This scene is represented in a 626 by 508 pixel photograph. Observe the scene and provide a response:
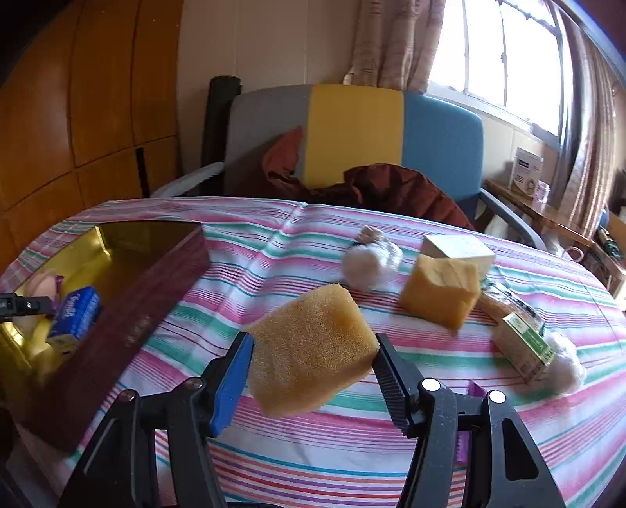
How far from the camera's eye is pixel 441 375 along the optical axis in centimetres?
16.1

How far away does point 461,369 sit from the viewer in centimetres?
16.4

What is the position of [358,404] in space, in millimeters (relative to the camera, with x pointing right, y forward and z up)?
(32, 143, -89)

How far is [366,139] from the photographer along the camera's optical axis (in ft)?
2.64

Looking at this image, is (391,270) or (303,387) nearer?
(303,387)

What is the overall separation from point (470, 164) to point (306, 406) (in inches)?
41.40

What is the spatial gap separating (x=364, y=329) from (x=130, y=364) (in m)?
0.19

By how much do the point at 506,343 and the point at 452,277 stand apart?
9.5 centimetres

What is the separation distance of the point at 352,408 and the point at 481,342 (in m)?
0.15

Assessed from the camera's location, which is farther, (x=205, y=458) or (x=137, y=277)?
(x=137, y=277)

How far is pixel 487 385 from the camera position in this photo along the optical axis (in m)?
0.15

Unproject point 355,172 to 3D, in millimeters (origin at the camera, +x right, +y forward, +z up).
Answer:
(112, 566, 254)

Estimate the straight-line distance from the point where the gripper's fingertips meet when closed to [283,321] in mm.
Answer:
21

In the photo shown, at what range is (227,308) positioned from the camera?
0.22 metres

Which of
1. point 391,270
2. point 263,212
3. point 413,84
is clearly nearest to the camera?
point 391,270

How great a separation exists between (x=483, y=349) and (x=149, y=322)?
31.0 cm

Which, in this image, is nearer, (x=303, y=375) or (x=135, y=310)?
(x=303, y=375)

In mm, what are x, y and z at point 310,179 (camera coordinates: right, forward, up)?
(-3, 916, 376)

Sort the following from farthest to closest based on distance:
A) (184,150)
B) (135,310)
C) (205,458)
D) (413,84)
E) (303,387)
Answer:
1. (184,150)
2. (413,84)
3. (135,310)
4. (303,387)
5. (205,458)

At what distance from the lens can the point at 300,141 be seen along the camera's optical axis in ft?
2.74

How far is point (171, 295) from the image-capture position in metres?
0.20

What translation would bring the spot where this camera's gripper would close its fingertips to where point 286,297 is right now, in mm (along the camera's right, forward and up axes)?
(-25, 100, 13)

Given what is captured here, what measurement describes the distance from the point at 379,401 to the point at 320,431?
46mm

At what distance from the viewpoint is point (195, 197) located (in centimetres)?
49.2

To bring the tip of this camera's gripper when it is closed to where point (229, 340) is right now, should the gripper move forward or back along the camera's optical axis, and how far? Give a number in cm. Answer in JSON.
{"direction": "forward", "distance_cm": 6.1}

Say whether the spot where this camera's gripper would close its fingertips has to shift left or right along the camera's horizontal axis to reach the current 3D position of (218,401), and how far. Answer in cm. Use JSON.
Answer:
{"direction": "left", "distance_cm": 3.2}

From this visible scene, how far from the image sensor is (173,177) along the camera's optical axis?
1.21 metres
